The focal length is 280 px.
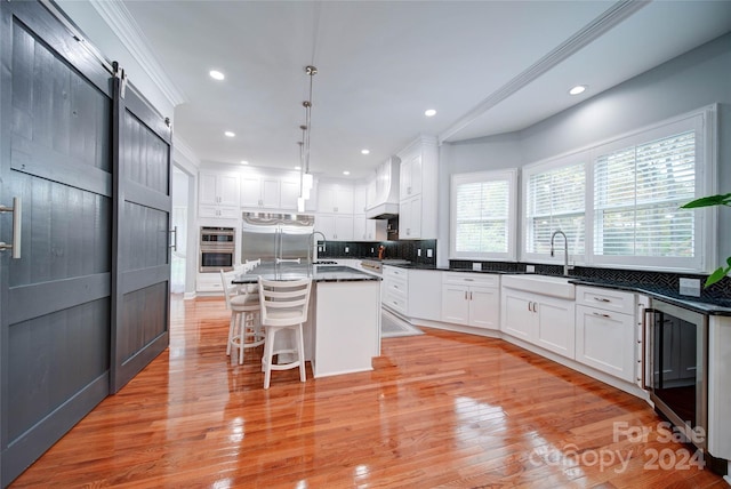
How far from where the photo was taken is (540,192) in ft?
11.5

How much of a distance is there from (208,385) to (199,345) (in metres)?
1.05

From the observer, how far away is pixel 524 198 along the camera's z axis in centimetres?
368

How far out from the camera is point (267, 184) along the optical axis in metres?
6.15

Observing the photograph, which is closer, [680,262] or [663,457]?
[663,457]

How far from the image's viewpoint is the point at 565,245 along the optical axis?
3.03m

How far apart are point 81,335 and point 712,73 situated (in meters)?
4.85

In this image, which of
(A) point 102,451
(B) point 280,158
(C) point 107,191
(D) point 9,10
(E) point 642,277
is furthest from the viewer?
(B) point 280,158

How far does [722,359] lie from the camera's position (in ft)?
4.75

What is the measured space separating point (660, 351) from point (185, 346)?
167 inches

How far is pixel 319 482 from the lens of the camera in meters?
1.32

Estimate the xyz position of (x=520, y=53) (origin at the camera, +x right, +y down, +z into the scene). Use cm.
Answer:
(134, -166, 240)

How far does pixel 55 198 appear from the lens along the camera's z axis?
156 cm

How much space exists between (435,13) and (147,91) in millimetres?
2650

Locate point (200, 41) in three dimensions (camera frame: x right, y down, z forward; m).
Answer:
(-1.38, -1.70, 2.32)

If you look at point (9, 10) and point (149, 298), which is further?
point (149, 298)

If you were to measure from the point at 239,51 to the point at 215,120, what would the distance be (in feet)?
5.56

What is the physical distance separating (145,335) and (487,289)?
3714 mm

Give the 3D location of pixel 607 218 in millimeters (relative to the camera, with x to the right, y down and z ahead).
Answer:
(2420, -257, 2775)

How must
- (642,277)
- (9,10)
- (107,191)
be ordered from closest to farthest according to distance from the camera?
(9,10) < (107,191) < (642,277)

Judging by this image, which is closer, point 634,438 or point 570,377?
point 634,438

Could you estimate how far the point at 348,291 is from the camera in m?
2.49

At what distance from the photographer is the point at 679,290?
83.7 inches
